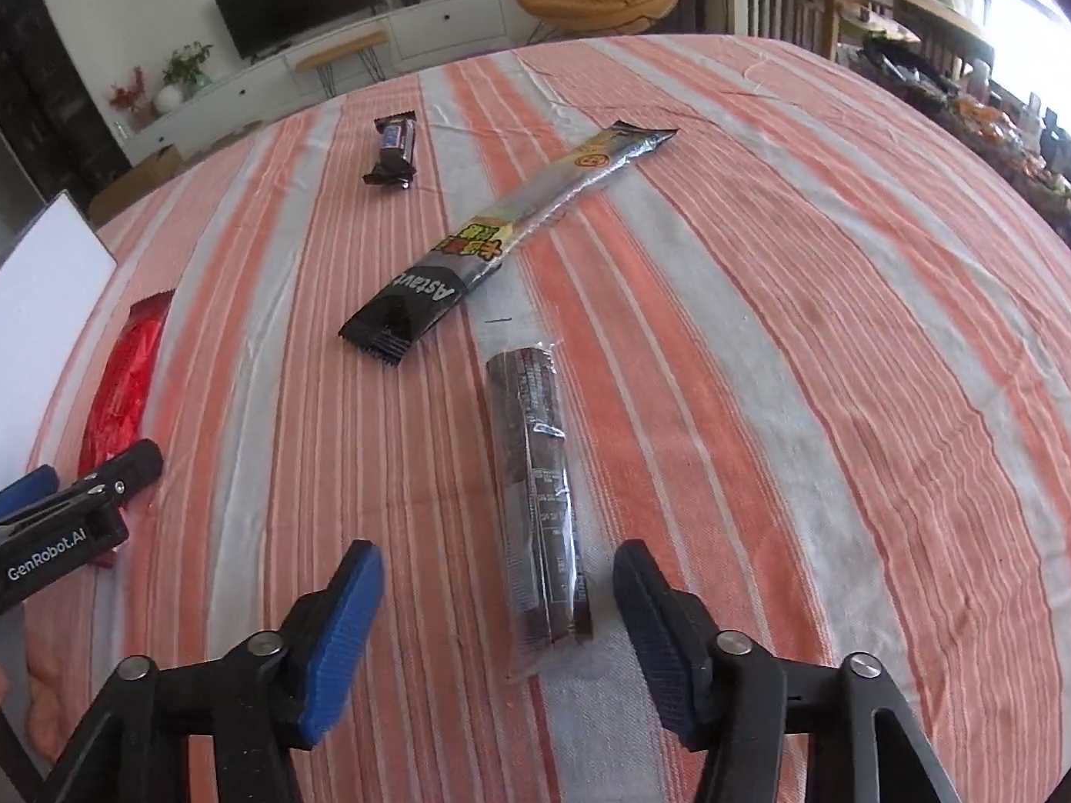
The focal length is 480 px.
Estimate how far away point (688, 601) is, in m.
0.08
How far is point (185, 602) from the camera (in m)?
0.14
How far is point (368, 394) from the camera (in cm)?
17.3
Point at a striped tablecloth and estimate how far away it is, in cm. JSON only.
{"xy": [808, 381], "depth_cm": 14.0}
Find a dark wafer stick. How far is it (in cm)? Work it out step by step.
Location: (540, 500)
Endpoints: (502, 509), (571, 501)
Apparent size = sqrt((571 - 502)^2 + (509 - 501)^2) = 69 px
Physical size: about 1.9 cm
Depth = focal length * physical size / apparent size = 480 * 1.9 / 69 = 13.2 cm
